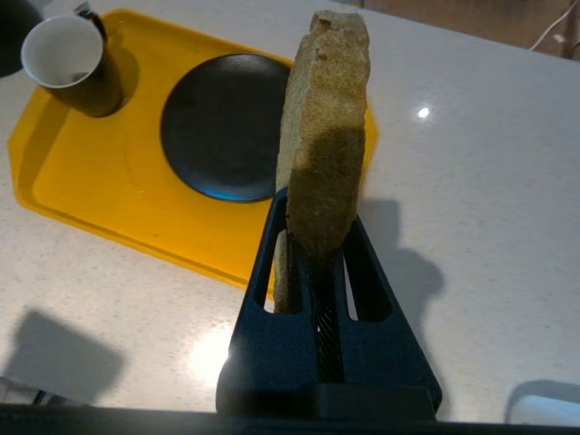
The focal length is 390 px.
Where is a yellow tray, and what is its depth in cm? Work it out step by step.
Position in the image: (94, 177)
Opposite edges: (117, 242), (188, 29)
Size in the image = sqrt((188 - 117)^2 + (242 - 29)^2) = 225 px
Actual size ≈ 29.9 cm
Distance = focal length * actual size / size in the image = 390 * 29.9 / 225 = 51.8 cm
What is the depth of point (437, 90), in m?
0.52
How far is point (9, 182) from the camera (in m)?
0.50
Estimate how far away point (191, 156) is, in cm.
48.9
